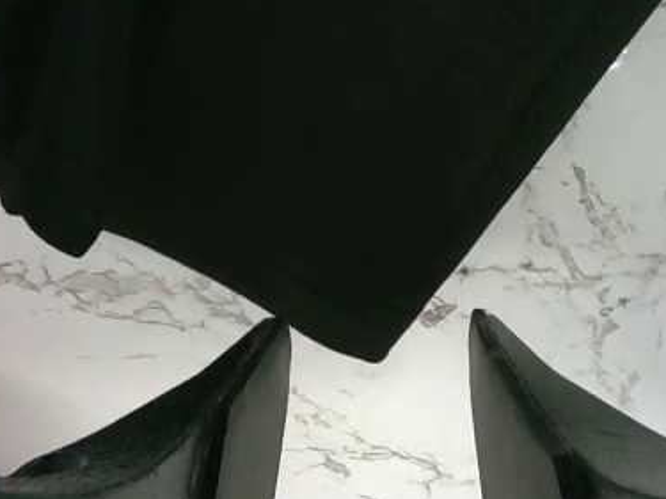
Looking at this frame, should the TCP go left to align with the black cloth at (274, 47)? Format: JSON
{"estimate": true}
